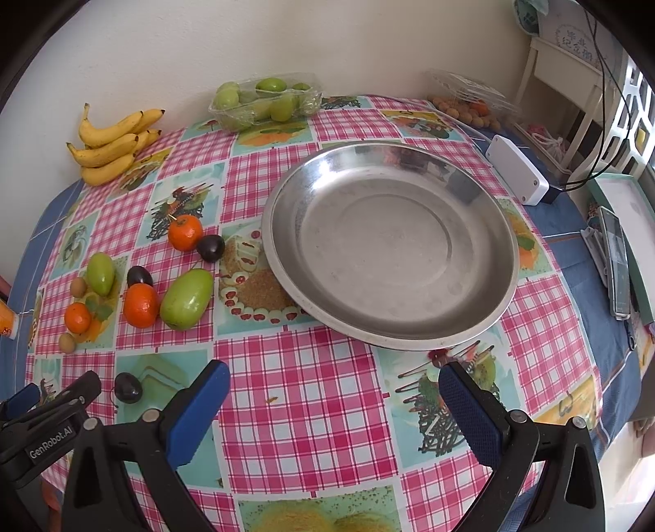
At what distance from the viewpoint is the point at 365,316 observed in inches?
7.59

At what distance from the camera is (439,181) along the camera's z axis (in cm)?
25.4

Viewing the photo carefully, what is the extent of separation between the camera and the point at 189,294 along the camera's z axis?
6.79 inches

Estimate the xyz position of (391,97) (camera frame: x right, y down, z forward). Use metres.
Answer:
(0.117, -0.380, 0.386)

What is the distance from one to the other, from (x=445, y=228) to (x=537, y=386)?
0.184 meters

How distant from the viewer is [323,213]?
0.243 metres

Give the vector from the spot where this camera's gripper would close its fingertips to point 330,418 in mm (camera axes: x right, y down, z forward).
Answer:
(-2, 55, 31)

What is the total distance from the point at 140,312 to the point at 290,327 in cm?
13.3

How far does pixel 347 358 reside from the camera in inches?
7.10

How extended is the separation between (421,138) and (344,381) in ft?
1.144

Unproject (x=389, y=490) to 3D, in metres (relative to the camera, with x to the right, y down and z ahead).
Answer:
(0.041, 0.143, 0.132)

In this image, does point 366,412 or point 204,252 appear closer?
point 366,412

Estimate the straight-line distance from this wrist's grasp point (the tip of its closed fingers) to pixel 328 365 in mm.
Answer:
53

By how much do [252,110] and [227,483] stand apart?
445 mm

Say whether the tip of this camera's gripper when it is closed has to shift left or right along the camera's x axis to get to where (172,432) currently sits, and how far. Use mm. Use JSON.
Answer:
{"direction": "left", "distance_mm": 49}

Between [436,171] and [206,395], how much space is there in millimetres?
298

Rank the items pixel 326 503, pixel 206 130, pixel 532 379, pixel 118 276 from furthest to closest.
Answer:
pixel 206 130 → pixel 118 276 → pixel 532 379 → pixel 326 503

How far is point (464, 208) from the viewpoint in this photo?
0.794 ft

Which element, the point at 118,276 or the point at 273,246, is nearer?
the point at 273,246

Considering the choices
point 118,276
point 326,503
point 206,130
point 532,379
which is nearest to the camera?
point 326,503

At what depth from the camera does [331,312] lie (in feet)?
0.555

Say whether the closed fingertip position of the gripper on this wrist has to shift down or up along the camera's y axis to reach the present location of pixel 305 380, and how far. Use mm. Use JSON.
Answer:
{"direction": "down", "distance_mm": 30}

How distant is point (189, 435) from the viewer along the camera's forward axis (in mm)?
64

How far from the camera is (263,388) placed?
16.9 cm

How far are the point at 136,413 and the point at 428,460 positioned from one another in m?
0.244

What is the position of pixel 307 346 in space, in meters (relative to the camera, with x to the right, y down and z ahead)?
(-0.018, 0.044, 0.185)
